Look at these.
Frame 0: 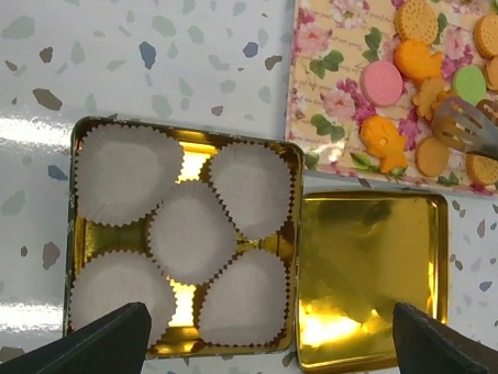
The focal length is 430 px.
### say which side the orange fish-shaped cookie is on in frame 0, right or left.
Right

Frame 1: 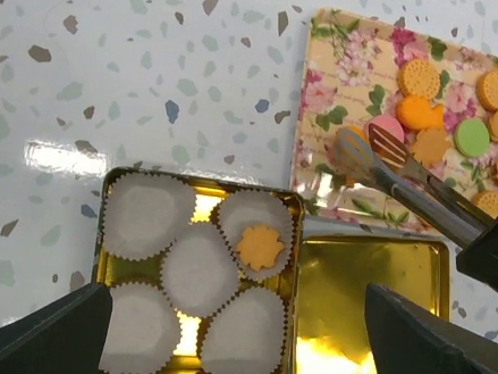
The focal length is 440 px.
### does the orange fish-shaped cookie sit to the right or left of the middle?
Right

